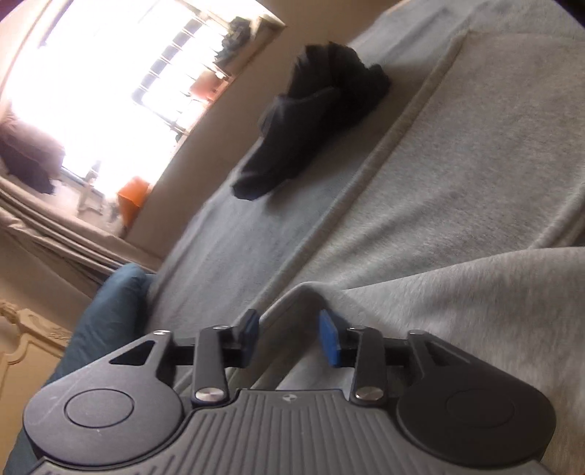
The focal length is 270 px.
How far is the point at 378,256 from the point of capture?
194mm

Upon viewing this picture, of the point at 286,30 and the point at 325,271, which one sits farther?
the point at 286,30

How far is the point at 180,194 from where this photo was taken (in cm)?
123.9

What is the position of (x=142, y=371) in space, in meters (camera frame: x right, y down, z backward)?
(-0.041, 0.032, -0.060)

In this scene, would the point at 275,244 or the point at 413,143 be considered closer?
the point at 413,143

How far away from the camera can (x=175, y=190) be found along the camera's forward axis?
1224 millimetres

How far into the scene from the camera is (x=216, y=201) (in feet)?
1.906

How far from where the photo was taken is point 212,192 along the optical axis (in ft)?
4.122

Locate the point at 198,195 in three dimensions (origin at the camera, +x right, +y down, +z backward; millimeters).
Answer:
(-467, -277, -1255)

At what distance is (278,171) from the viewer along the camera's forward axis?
0.366 m

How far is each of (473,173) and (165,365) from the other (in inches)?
8.24

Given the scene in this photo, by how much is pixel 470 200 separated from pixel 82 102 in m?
2.272

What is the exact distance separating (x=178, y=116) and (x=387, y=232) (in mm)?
1858

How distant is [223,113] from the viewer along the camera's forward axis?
1.081 m

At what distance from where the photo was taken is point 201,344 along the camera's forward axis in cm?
8.0

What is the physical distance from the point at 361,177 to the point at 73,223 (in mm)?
1364

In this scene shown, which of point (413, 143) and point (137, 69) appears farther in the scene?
point (137, 69)

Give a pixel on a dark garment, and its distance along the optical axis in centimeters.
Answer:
(314, 121), 30.6 centimeters
